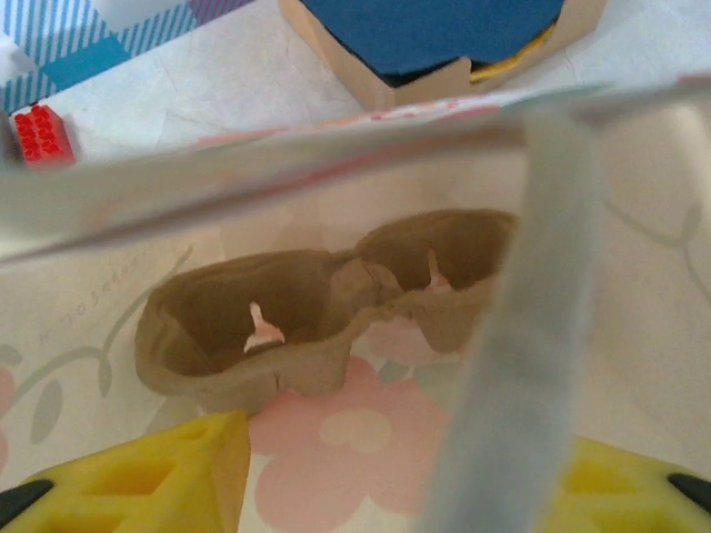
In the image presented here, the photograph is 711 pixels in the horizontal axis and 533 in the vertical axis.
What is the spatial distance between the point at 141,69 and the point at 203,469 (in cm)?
46.1

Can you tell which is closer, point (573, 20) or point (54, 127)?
point (573, 20)

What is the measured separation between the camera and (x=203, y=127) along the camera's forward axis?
38.4cm

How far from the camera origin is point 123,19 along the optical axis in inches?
18.29

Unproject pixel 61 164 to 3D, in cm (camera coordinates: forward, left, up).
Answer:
(38.0, 25.4, 9.1)

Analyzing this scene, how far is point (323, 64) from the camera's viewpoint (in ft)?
1.29

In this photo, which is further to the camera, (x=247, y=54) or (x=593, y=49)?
(x=247, y=54)

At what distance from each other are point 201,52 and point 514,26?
0.945ft

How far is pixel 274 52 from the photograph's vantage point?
1.342 ft

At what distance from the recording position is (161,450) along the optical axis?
0.07 m

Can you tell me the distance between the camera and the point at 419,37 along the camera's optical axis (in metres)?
0.32

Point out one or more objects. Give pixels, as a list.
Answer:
- blurred handle [528,289]
- brown cup carrier [278,317]

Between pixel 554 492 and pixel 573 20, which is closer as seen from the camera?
pixel 554 492

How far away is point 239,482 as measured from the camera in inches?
3.44

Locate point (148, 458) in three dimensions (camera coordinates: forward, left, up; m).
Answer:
(0.070, 0.033, -0.031)

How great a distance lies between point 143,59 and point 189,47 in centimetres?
4.8

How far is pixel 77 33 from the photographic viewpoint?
1.494ft

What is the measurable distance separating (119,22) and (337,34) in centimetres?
28.7
